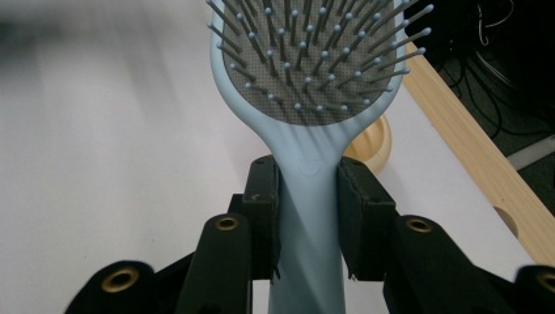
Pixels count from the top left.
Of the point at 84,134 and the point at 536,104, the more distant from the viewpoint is the point at 536,104.
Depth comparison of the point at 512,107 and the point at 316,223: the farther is the point at 512,107.
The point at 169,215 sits 28.6 centimetres from the camera.
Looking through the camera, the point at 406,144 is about 36.7 centimetres away.
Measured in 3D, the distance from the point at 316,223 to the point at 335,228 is 0.6 centimetres.
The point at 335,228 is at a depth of 8.6 centimetres.
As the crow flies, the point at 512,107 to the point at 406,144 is 142.9 centimetres.
